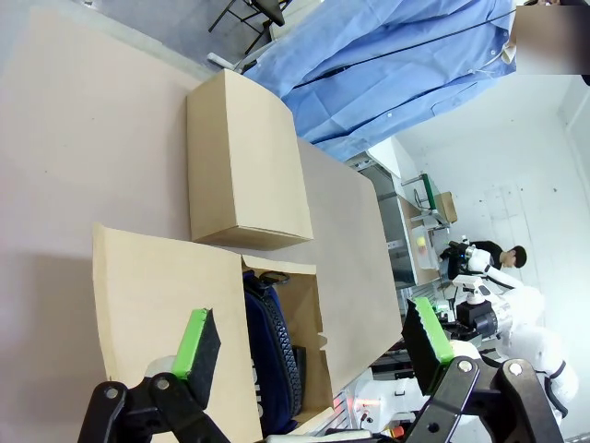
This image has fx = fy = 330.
When the pouch @ (272, 361) and the open box @ (318, 323) are compared by camera distance, the farther is the open box.
The spot at pixel (283, 71) appears at a camera distance of 66.9 cm.
Of the spot at pixel (135, 239) and the spot at pixel (490, 199), nearest the camera position is the spot at pixel (135, 239).
The distance between the lens and the spot at pixel (431, 341) is 10.3 cm.
The range offset of the spot at pixel (256, 313) beyond the spot at pixel (526, 376) is 32.4 cm.
Looking through the camera, the spot at pixel (513, 219) is about 278.3 cm away.
From the open box @ (318, 323) to the pouch @ (272, 361) it is 14.5 cm.
